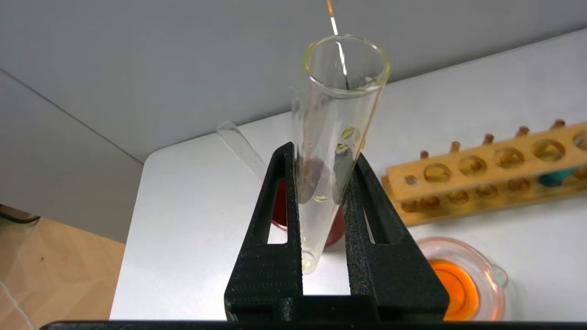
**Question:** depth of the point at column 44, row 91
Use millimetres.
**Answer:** Roughly 415 mm.

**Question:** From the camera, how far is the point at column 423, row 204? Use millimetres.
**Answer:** Roughly 334 mm.

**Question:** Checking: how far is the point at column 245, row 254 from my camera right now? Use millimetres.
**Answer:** Roughly 78 mm.

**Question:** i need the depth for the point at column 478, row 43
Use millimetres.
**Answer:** Roughly 415 mm.

